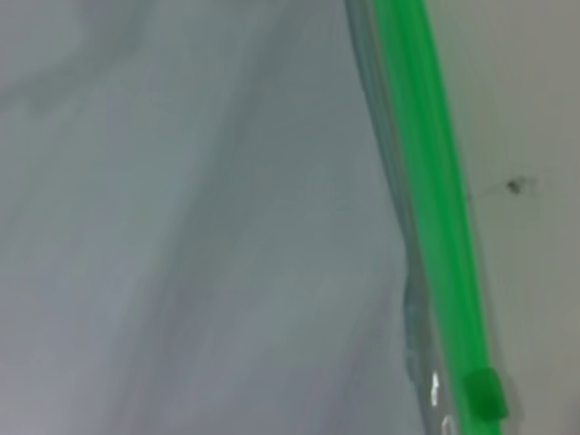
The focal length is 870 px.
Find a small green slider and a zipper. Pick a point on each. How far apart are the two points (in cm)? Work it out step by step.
Small green slider: at (491, 396), depth: about 23.3 cm
Zipper: at (424, 132), depth: about 27.5 cm
Gap across the image: about 7.2 cm
Depth gap = 27.5 - 23.3 = 4.2 cm
Distance = sqrt(gap across the image^2 + depth gap^2) = sqrt(7.2^2 + 4.2^2) = 8.3 cm
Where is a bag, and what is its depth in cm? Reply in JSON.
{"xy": [151, 246], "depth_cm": 31.1}
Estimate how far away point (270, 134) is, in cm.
30.4
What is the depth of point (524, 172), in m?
0.254
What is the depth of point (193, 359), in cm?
28.3
